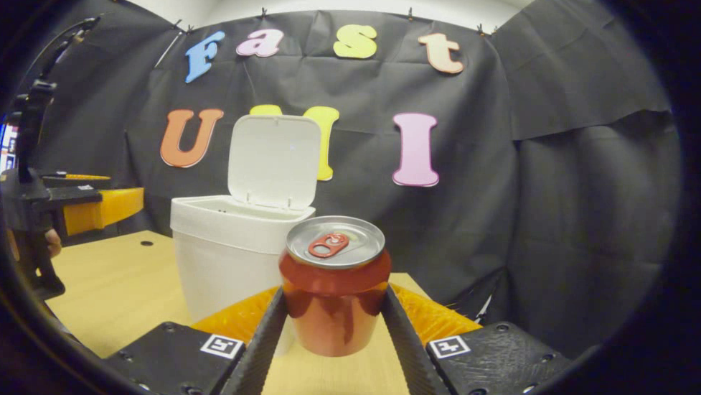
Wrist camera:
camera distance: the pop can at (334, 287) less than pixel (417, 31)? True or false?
true
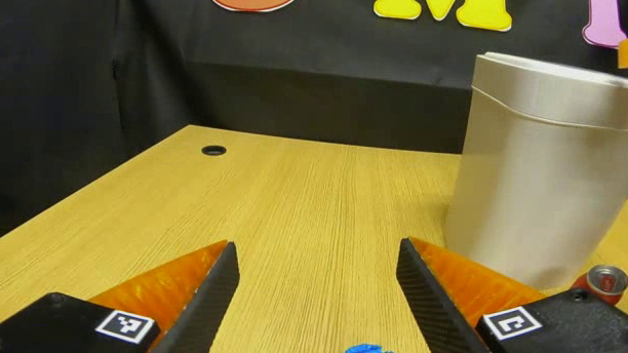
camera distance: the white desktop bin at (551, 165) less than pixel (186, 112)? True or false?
true
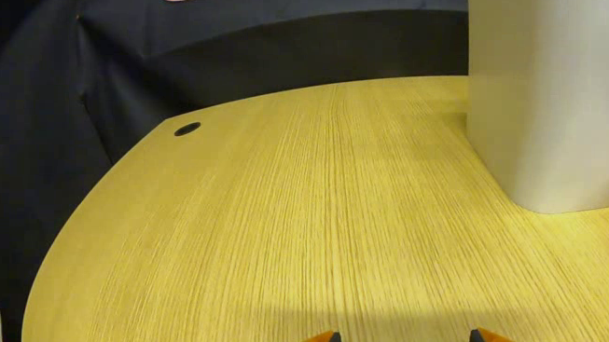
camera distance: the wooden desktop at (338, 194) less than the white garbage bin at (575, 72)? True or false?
false
